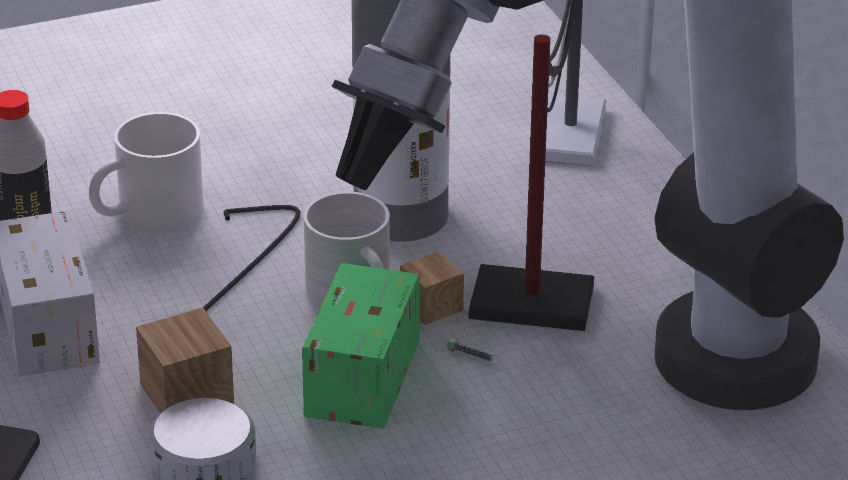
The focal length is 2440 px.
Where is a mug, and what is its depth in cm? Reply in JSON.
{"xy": [343, 238], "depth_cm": 210.9}
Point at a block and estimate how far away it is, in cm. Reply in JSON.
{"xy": [184, 360], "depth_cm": 199.6}
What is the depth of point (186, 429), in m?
1.961
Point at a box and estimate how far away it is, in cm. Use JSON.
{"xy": [361, 345], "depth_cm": 199.3}
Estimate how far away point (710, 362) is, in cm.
203.9
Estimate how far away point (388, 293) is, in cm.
205.3
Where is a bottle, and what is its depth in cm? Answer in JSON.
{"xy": [21, 160], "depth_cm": 215.8}
